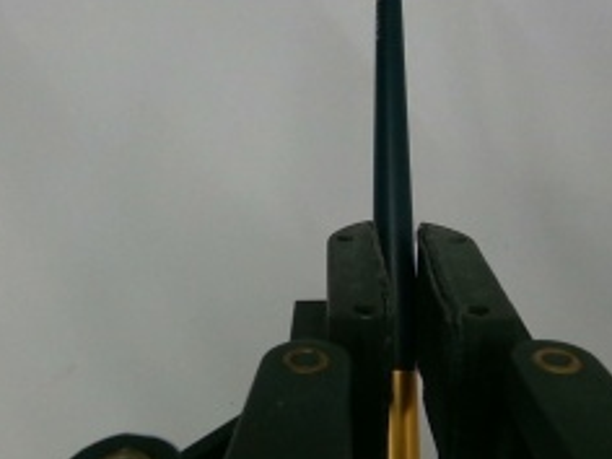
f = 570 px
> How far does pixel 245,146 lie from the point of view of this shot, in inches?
7in
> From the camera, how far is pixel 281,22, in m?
0.19m
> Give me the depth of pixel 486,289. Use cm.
8cm
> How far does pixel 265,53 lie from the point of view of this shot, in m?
0.19m
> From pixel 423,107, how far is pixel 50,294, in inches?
5in
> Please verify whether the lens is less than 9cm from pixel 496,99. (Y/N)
N
